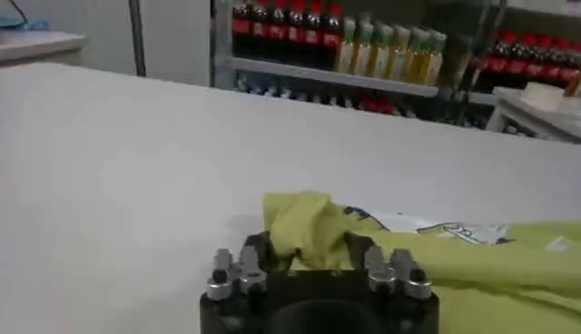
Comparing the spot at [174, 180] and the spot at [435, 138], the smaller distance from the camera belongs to the spot at [174, 180].
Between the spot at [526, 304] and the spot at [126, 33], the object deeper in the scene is the spot at [126, 33].
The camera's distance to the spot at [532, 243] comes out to 24cm.
